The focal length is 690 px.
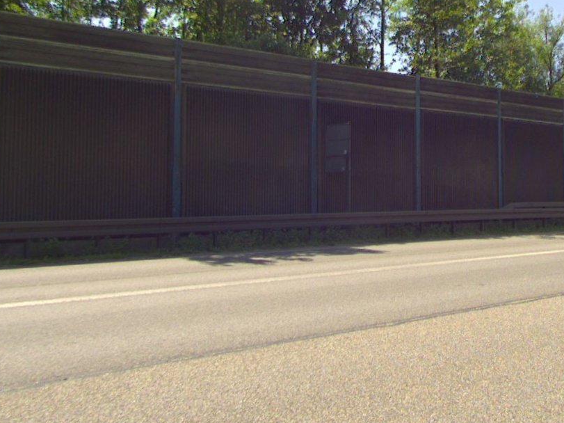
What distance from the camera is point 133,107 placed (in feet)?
52.0

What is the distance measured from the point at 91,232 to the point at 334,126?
7389 millimetres

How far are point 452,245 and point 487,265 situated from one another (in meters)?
4.04

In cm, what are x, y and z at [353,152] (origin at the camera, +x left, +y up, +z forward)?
(-205, 161, 1943)

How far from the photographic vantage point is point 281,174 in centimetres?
1804

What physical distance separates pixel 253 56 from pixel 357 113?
3591mm

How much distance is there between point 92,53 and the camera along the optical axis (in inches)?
608

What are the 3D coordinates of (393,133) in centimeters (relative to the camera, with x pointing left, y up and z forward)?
(-333, 221, 2025)

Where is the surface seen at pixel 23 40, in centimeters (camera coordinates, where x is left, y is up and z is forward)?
(525, 340, 1472)

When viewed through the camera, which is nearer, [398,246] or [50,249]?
[50,249]

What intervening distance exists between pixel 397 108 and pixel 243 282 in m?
11.3

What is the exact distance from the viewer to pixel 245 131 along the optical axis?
57.2 ft

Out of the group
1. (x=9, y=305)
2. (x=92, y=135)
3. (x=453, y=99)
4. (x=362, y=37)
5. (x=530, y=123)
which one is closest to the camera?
(x=9, y=305)

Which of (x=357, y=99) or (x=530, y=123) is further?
(x=530, y=123)

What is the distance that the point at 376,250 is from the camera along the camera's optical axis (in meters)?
15.5

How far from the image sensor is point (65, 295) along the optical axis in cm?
946

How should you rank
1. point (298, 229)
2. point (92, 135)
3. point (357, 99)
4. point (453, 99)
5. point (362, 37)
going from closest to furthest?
point (92, 135) → point (298, 229) → point (357, 99) → point (453, 99) → point (362, 37)

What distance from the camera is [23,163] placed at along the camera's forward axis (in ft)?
47.9

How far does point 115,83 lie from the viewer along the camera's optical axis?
1564cm

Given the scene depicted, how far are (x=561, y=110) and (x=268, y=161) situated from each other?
44.0 feet

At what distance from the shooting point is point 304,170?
18.5 metres

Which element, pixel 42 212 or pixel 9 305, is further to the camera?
pixel 42 212

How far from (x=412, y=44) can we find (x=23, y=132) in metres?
17.4
